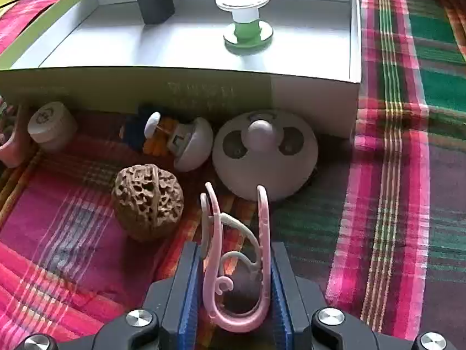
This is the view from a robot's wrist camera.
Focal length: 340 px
If this photo were cut into a left photo and a right photo, which one, left or right, would the walnut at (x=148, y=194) mostly be missing from? Answer: Right
Pulling the walnut toward the side edge of the photo it's closest to: left or right? Answer: Left
